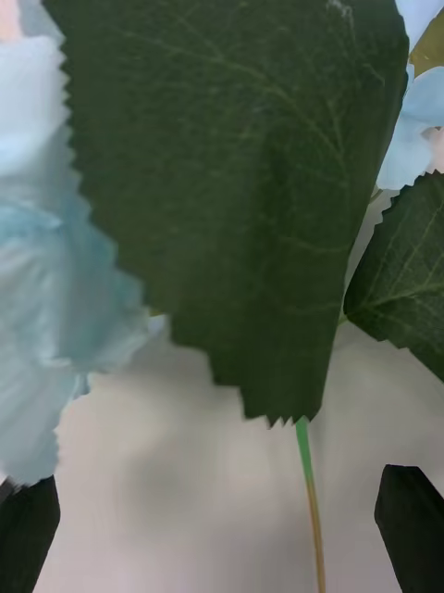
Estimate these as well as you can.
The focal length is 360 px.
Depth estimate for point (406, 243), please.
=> 11.2 cm
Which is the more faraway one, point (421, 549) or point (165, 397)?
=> Point (165, 397)
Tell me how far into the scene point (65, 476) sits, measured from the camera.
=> 14.6 cm
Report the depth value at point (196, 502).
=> 14.4 cm
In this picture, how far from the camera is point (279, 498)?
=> 14.3 cm
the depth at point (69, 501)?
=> 14.6 cm
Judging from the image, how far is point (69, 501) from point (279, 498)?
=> 8.5 cm
